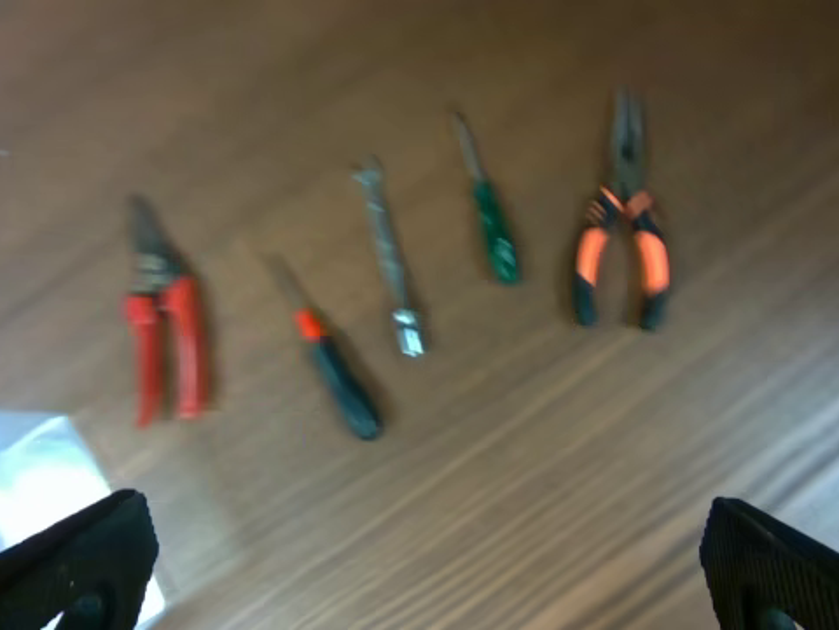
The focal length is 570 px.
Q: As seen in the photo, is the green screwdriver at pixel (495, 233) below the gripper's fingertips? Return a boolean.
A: false
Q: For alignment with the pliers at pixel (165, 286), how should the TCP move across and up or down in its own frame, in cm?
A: 18.8 centimeters left / 7.8 centimeters down
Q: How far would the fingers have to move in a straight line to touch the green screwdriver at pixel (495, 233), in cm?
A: 30.1 centimeters
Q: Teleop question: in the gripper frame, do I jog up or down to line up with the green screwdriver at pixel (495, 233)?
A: down
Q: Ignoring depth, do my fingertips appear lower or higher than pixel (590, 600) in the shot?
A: higher
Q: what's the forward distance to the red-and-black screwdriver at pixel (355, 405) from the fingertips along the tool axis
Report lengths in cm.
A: 23.7 centimeters
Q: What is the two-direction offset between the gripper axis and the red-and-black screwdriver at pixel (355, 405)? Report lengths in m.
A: 0.047 meters left / 0.135 meters down
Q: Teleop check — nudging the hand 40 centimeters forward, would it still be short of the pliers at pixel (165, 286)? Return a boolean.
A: false
